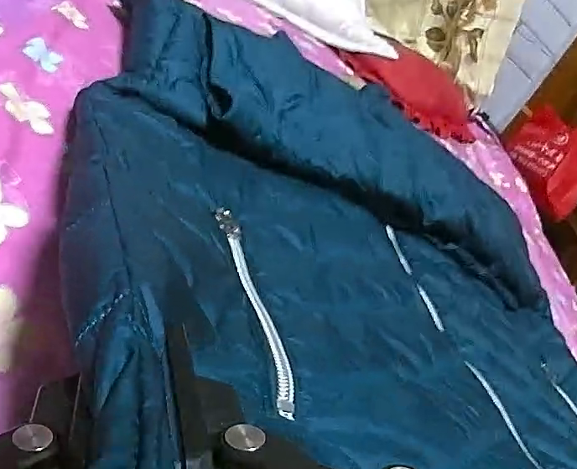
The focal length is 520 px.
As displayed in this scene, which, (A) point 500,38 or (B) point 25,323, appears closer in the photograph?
(B) point 25,323

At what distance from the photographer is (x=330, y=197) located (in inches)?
16.19

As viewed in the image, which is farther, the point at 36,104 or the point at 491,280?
the point at 491,280

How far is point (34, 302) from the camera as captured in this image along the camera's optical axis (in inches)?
8.32

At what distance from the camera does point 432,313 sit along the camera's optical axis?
38.8 cm

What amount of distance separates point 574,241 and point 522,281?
3.718 feet

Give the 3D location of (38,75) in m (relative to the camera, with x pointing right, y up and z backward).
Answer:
(-0.175, 0.117, -0.329)

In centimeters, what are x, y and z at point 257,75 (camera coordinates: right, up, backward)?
(-2.2, 13.0, -41.4)

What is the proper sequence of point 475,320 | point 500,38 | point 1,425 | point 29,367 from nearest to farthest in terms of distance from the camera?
point 1,425
point 29,367
point 475,320
point 500,38

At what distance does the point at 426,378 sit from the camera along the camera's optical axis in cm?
32.5

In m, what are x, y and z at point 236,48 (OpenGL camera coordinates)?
(-0.039, 0.158, -0.423)

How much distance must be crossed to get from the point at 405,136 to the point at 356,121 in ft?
0.216

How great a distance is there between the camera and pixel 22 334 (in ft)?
0.645

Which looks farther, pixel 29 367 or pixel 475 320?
pixel 475 320

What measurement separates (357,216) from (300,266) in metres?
0.111

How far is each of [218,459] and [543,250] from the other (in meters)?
1.047

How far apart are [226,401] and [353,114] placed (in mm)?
407

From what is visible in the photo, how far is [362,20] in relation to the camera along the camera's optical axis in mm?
992

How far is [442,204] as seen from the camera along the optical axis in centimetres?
47.8

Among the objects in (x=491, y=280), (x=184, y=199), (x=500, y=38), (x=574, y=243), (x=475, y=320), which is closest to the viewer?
(x=184, y=199)

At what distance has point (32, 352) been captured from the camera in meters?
0.195

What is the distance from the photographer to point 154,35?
395mm

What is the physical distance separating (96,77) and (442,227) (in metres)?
0.333
